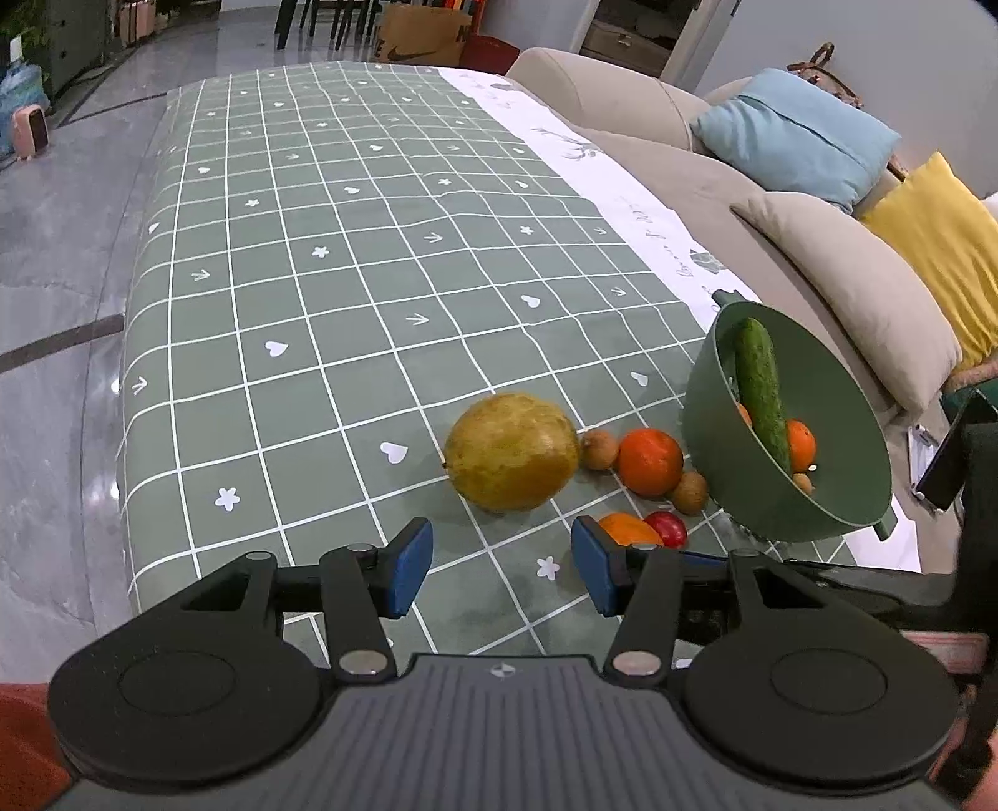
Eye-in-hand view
- To pick up the yellowish fruit seen at (511, 451), how wide is it across?
- 6.3 centimeters.
- what depth is the small red fruit seen at (670, 528) at
- 25.3 centimeters.
- Looking at this photo, what's the depth of the small brown fruit seen at (600, 446)?
- 27.7 centimeters.
